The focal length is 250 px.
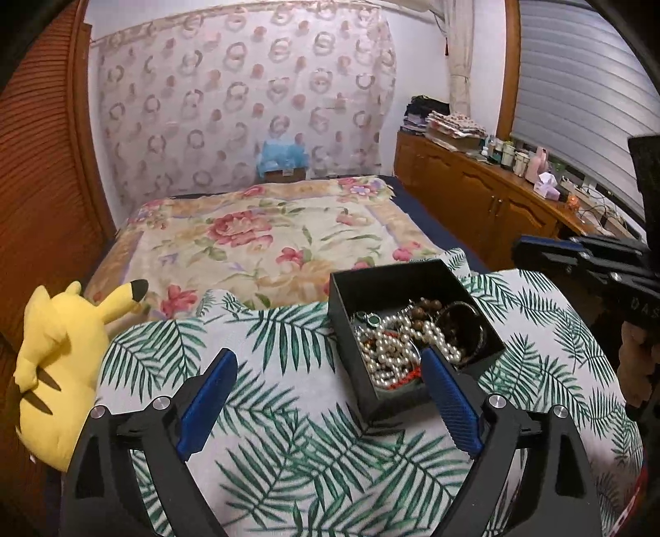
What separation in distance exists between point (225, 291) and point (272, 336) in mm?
437

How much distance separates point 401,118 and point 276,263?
1846 millimetres

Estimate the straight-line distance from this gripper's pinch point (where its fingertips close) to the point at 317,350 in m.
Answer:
0.113

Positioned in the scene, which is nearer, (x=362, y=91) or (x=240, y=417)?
(x=240, y=417)

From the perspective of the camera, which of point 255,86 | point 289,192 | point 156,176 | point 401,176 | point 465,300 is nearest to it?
point 465,300

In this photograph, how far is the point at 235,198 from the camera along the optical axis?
1.142 m

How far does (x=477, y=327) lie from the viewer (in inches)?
8.22

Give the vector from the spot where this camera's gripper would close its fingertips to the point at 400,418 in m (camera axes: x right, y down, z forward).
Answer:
(0.061, 0.082, 0.058)

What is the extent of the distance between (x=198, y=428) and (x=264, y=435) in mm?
129

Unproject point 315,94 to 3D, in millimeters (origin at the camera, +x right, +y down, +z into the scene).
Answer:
(-107, -1374, 1507)

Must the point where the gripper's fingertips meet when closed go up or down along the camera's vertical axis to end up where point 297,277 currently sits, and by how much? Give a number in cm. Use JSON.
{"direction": "up", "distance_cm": 4.4}

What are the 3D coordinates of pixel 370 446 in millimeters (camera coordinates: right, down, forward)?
(33, 132, 170)

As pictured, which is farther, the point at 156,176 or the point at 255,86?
the point at 156,176

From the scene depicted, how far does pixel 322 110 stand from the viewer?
5.252 ft

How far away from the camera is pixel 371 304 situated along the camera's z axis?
0.263 m

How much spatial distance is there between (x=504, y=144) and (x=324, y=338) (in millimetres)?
1841

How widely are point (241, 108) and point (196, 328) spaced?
5.928 ft

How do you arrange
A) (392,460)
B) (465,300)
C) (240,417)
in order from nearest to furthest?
(392,460), (240,417), (465,300)

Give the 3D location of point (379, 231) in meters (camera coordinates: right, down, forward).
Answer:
(0.193, -0.192, 0.958)

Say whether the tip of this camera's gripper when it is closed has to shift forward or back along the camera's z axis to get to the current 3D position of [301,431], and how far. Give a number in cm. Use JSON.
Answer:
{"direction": "forward", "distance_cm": 4.8}

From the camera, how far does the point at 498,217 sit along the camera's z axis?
1156 mm

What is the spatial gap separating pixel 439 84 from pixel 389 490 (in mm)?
2504

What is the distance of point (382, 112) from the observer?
1687 millimetres

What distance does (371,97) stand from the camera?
1577 mm

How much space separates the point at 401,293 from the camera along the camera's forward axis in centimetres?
26.5

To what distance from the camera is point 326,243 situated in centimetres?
88.1

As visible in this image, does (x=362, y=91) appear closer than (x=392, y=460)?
No
